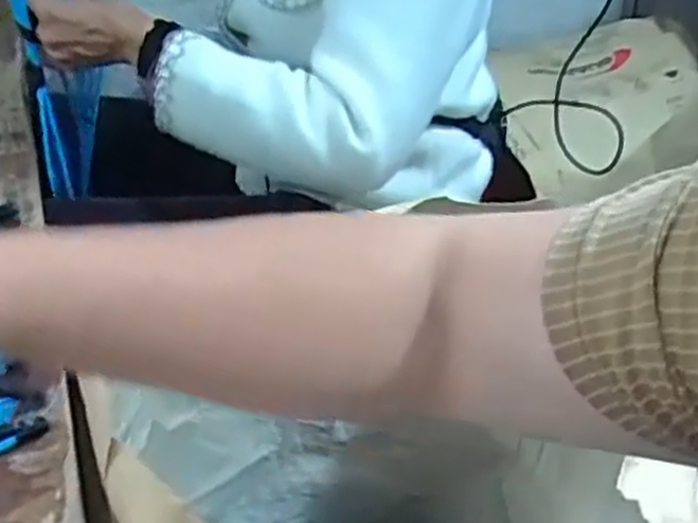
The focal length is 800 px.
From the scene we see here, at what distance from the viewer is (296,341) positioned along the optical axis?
0.312 meters

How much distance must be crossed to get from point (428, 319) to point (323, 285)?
43 mm

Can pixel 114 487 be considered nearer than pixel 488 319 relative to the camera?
No

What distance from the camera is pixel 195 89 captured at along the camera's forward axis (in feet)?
2.455

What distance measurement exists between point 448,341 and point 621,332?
84 millimetres

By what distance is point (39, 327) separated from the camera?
281mm

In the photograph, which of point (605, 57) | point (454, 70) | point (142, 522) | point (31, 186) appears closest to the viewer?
point (142, 522)

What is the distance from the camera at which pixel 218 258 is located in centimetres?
30.3

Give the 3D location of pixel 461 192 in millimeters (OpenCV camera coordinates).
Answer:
(132, -82, 939)

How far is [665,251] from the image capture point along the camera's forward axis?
23.0 cm

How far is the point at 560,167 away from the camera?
1359 millimetres

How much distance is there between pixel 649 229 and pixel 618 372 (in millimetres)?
44

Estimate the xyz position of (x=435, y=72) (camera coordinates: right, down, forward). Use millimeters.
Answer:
(81, -177, 742)

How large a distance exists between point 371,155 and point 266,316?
1.352 ft

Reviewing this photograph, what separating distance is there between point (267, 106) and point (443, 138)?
0.225m

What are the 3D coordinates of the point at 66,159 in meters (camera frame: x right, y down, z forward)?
(-0.316, -0.114, 0.880)

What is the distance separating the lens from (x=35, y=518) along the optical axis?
0.386 metres

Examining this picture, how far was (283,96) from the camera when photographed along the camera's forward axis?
0.723 metres

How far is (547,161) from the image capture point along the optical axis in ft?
4.478

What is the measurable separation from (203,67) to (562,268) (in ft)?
1.823

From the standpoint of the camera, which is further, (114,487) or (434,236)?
(114,487)

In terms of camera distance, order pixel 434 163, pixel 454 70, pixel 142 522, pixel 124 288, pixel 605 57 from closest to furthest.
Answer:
pixel 124 288 < pixel 142 522 < pixel 454 70 < pixel 434 163 < pixel 605 57

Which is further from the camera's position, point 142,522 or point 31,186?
point 31,186
